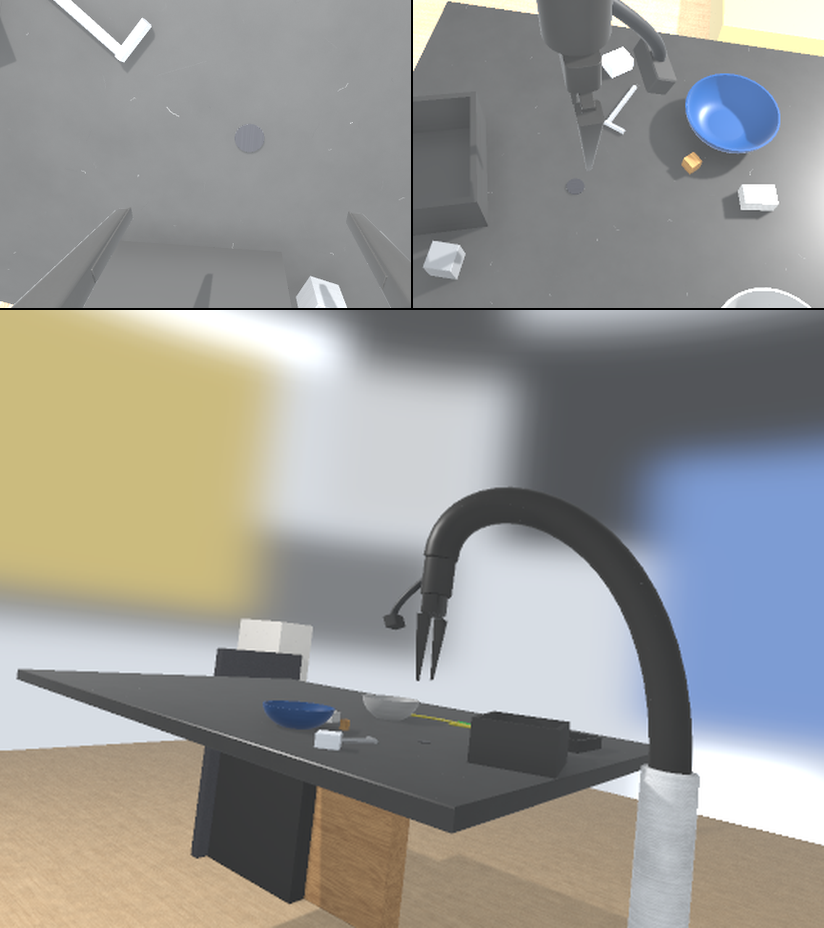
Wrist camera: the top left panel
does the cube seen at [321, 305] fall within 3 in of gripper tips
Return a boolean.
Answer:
False
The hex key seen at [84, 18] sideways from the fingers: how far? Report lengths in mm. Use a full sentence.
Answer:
For the fingers to line up with the hex key seen at [84, 18], the hand should shift 107 mm left.
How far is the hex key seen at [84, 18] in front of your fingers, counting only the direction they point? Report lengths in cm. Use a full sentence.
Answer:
The approach depth from the fingertips to the hex key seen at [84, 18] is about 11.2 cm.
